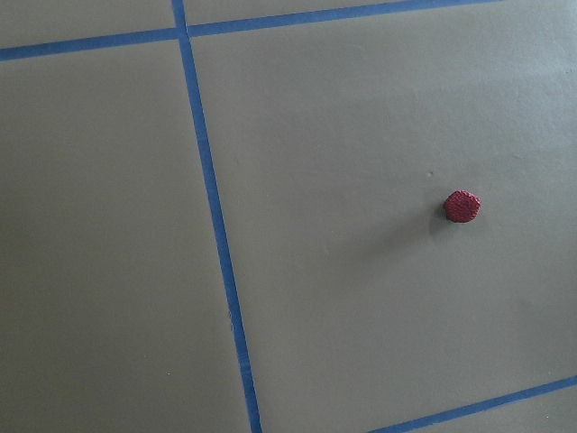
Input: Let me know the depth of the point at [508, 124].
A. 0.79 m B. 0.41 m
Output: B. 0.41 m
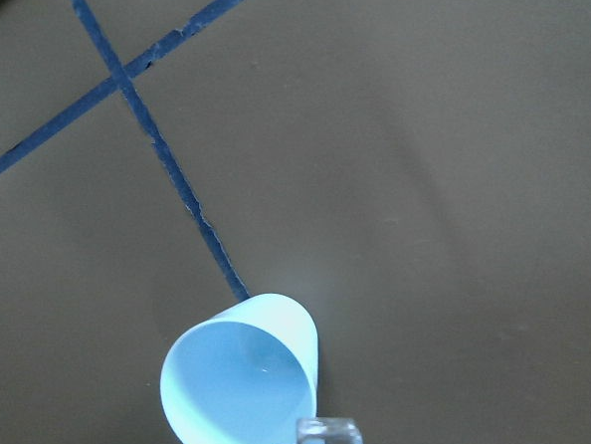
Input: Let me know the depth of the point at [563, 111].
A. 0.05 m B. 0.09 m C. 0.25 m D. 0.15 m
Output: C. 0.25 m
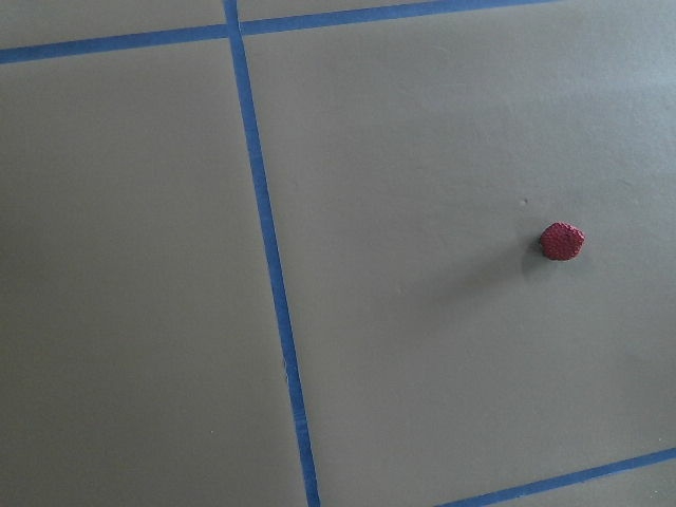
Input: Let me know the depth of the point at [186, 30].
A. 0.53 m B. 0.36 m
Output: B. 0.36 m
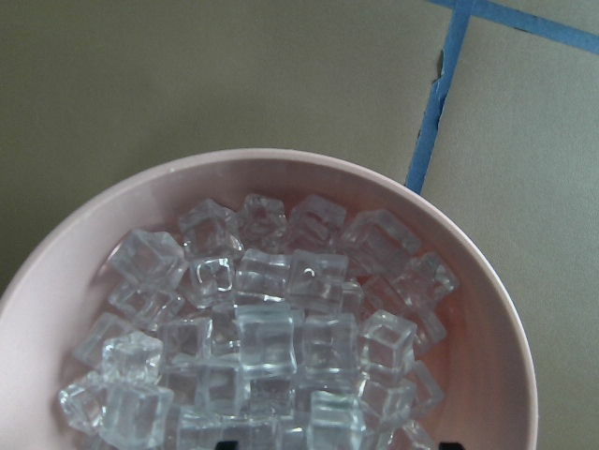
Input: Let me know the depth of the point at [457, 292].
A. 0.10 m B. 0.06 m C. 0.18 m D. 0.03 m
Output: C. 0.18 m
